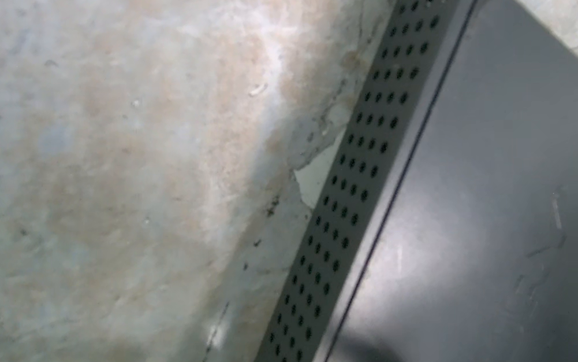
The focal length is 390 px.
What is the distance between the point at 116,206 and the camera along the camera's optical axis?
0.085 meters

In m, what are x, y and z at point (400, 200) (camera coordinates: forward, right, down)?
(0.078, 0.023, 0.004)

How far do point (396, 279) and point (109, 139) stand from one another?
6.5 cm

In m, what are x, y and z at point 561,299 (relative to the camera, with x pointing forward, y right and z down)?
(0.096, 0.073, 0.029)

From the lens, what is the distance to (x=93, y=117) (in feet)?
0.266

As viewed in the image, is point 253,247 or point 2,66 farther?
point 253,247

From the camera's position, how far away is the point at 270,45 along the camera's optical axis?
0.290ft

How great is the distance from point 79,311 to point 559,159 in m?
0.114

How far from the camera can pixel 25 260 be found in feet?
0.269

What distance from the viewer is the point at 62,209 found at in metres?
0.082

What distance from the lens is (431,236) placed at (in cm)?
8.1

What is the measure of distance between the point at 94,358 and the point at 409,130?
0.083 meters

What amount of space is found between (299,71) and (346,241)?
0.125 ft

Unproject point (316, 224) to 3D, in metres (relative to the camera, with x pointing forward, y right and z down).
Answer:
(0.096, 0.007, 0.010)

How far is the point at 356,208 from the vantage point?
0.082 metres

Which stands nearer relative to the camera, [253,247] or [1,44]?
[1,44]

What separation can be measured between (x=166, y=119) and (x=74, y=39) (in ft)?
0.067

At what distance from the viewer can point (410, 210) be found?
0.258 ft

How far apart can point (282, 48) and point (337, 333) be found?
5.9cm

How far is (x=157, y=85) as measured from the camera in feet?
0.274
